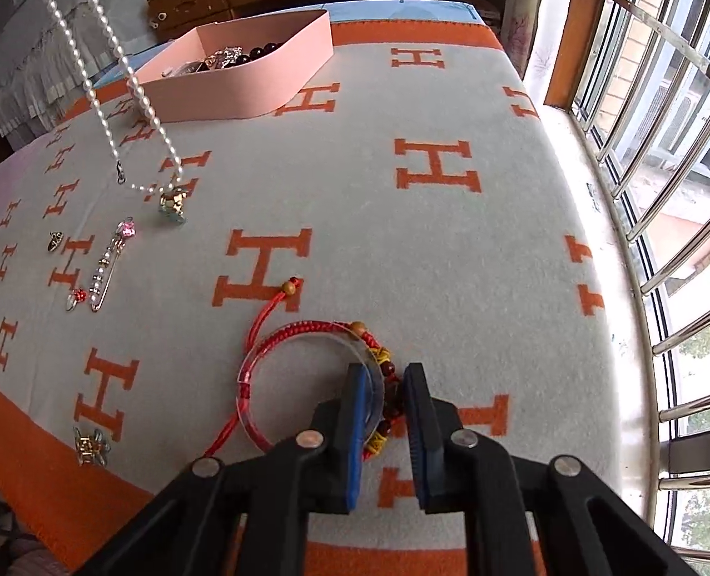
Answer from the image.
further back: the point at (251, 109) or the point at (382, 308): the point at (251, 109)
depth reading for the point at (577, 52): 56.3 centimeters
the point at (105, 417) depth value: 13.3 centimeters
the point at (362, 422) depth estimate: 8.9 centimeters
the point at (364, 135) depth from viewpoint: 19.8 centimeters
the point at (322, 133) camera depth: 20.4 centimeters
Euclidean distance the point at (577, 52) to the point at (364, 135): 82.6 centimeters
